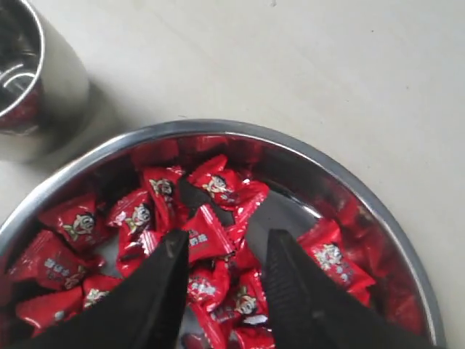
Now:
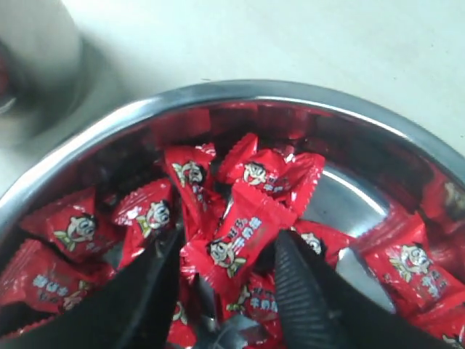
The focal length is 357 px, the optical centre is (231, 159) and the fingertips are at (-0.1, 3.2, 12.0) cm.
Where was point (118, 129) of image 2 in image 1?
[116, 151]
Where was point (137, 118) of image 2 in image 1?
[130, 143]
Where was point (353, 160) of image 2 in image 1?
[290, 181]
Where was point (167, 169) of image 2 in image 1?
[145, 184]
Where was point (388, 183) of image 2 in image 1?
[314, 200]
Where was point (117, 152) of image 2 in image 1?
[112, 168]
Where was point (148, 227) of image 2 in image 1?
[134, 225]
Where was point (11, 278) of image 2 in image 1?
[28, 259]
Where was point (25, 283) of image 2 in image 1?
[37, 264]
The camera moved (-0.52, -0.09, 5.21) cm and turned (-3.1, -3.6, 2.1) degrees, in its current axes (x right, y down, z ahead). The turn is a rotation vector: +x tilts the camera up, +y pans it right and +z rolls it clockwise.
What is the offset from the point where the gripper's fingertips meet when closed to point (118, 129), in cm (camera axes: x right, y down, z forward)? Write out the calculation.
Match in image 1: (116, 151)
Lens distortion: small
With the camera's turn undone = (116, 151) rotated by (3.1, 3.6, -2.1) degrees = (140, 136)
Shift in x = 140 - 118 = 22 px
Pixels from centre = 140 - 231 = -91 px
Depth = (focal length * move right - pixels from centre * move ahead) / shift = (357 * (-0.52) - (-91) * 5.21) / 22 = (-185.64 - (-474.11)) / 22 = 288.47 / 22 = 13.1 cm
Right of the camera = (x - centre x) * depth / focal length = (118 - 231) * 13.1 / 357 = -4.1 cm
Down from the camera = (y - centre y) * depth / focal length = (129 - 159) * 13.1 / 357 = -1.1 cm
From the fingertips = (right, down, depth) - fingertips = (-4.1, -1.1, 13.1) - (-0.1, 3.2, 12.0) = (-4.0, -4.3, 1.1) cm
If I closed now, would that point be between the fingertips? no
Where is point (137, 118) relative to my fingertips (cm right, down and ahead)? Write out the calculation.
Match in image 1: (130, 143)
Lens distortion: small
With the camera's turn undone = (130, 143) rotated by (3.1, 3.6, -2.1) degrees = (153, 127)
Shift in x = 153 - 137 = 16 px
Pixels from centre = 153 - 231 = -78 px
Depth = (focal length * move right - pixels from centre * move ahead) / shift = (357 * (-0.52) - (-78) * 5.21) / 16 = (-185.64 - (-406.38)) / 16 = 220.74 / 16 = 13.8 cm
Right of the camera = (x - centre x) * depth / focal length = (137 - 231) * 13.8 / 357 = -3.6 cm
Down from the camera = (y - centre y) * depth / focal length = (118 - 159) * 13.8 / 357 = -1.6 cm
From the fingertips = (right, down, depth) - fingertips = (-3.6, -1.6, 13.8) - (-0.1, 3.2, 12.0) = (-3.5, -4.8, 1.8) cm
If I closed now, would that point be between the fingertips? no
